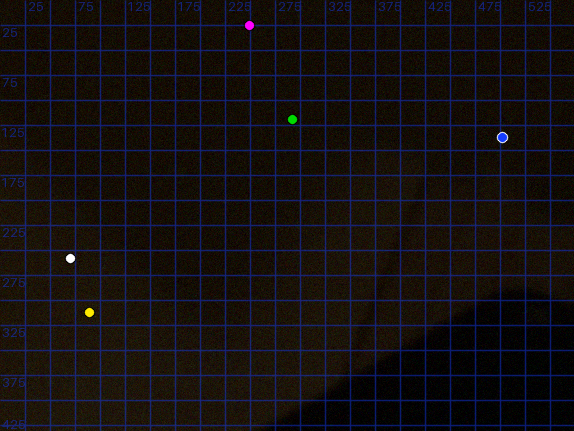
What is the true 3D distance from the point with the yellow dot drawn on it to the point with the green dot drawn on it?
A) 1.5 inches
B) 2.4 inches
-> B) 2.4 inches
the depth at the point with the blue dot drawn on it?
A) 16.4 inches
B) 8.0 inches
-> B) 8.0 inches
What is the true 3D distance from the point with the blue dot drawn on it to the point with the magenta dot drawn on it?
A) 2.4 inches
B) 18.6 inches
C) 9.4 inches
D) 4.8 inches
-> A) 2.4 inches
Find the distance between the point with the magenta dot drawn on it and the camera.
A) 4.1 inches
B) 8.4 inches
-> B) 8.4 inches
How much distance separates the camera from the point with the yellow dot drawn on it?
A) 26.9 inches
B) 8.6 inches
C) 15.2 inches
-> B) 8.6 inches
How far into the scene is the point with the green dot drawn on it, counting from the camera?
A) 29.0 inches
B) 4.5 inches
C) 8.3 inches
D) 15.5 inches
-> C) 8.3 inches
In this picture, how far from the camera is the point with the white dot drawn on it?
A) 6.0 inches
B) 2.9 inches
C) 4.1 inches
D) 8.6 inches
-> D) 8.6 inches
